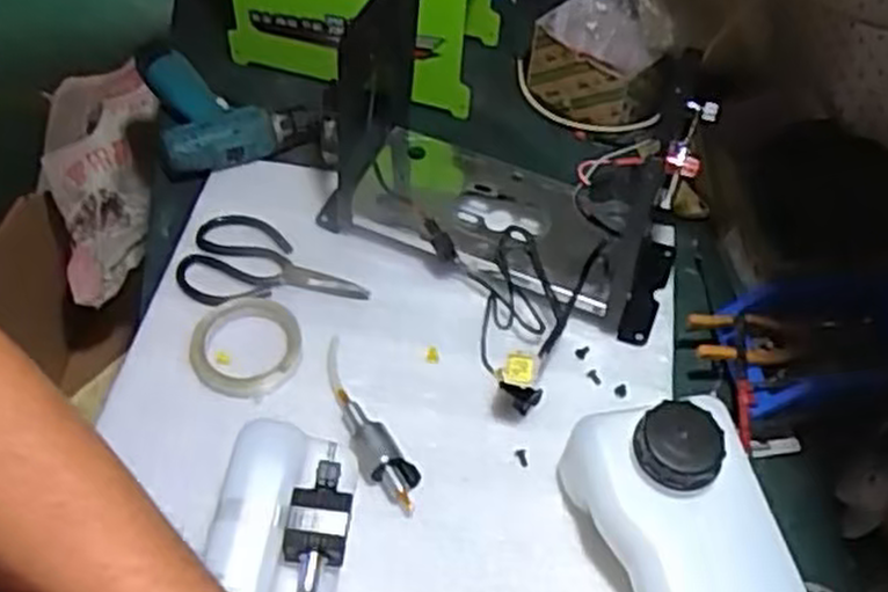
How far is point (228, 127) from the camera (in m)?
0.996
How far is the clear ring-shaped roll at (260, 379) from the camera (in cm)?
83.7
